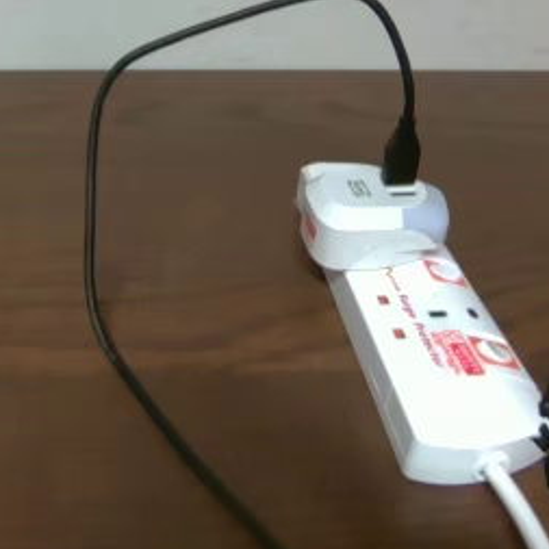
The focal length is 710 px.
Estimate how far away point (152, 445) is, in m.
0.285
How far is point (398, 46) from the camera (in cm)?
33.0
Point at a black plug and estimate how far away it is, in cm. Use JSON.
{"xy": [400, 150], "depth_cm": 34.5}
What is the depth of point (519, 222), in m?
0.430
